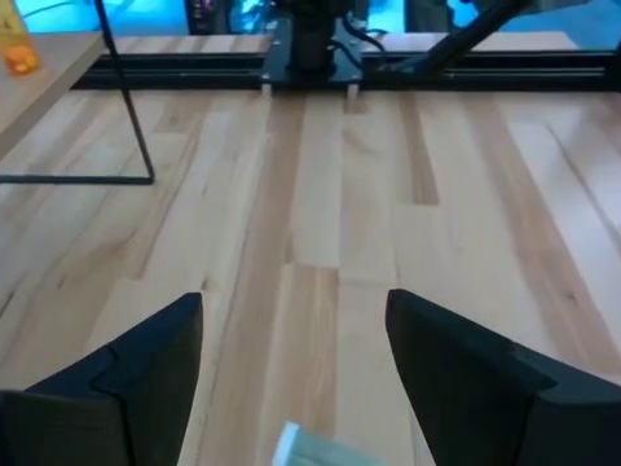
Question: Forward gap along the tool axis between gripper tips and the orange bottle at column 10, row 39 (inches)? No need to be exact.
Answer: around 8 in

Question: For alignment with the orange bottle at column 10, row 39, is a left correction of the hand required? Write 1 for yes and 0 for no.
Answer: 1

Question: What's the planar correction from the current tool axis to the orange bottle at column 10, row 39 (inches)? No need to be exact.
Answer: left: 7 in, up: 3 in

